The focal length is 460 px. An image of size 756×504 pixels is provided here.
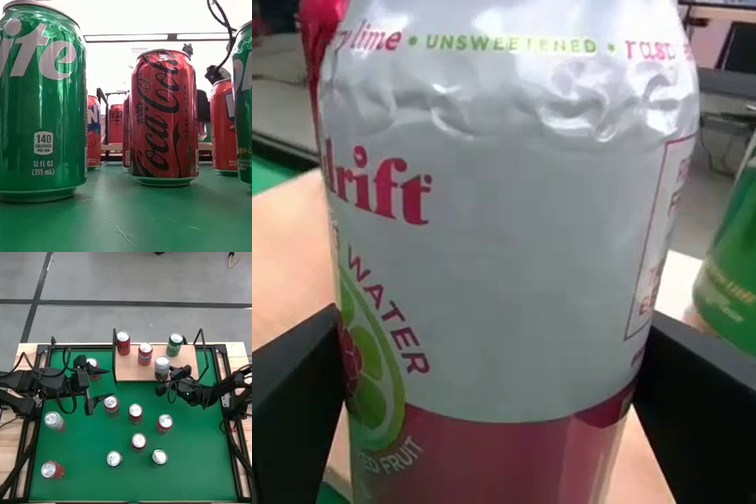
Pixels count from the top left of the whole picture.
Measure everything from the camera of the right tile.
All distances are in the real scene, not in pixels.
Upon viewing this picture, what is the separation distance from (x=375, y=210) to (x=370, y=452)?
51mm

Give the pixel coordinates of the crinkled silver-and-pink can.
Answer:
(495,239)

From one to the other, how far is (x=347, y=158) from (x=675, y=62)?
4.7 cm

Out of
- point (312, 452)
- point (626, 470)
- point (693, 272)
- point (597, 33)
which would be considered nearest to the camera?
point (597, 33)

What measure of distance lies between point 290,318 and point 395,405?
0.13m

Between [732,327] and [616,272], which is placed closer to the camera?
[616,272]

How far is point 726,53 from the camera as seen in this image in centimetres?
250.4

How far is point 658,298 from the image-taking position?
22.3 centimetres

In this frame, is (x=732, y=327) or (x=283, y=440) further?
(x=732, y=327)

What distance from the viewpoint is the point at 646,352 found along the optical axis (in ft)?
0.32

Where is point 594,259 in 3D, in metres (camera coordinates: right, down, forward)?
(0.012, 0.001, 0.066)

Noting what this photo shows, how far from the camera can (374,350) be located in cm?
7.3

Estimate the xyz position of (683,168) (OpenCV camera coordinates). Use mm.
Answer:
(27, -13, 73)

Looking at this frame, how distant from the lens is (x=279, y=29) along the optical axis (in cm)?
469.8

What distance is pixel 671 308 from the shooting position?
21.8 cm

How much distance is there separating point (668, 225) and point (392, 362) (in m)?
0.05

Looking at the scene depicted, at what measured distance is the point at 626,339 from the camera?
0.08 metres

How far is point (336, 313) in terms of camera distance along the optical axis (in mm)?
92
